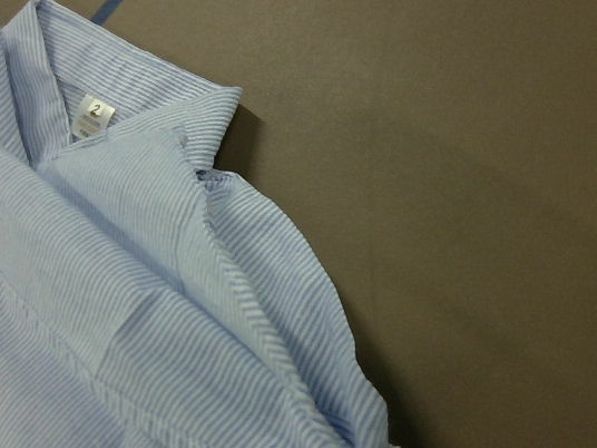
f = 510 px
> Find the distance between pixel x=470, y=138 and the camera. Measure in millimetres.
223
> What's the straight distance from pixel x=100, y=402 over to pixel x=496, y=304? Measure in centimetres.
17
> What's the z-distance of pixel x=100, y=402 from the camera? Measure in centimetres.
23
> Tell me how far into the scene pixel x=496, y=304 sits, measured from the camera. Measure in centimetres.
20
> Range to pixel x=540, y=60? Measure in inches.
9
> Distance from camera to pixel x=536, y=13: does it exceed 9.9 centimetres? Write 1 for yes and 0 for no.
1
